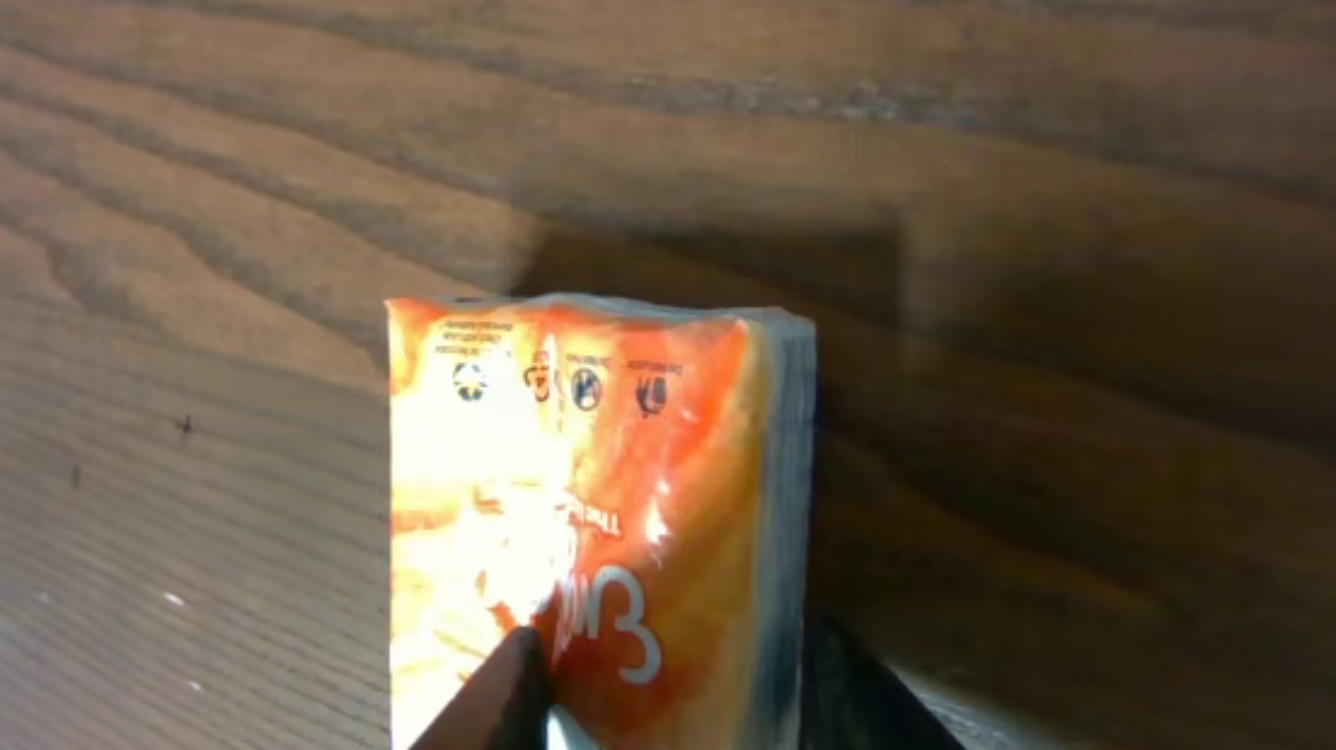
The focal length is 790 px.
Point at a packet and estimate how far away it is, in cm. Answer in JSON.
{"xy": [603, 414], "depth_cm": 8.5}
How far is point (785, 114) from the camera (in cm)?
10.2
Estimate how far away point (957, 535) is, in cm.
9.7
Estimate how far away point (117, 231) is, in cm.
15.6
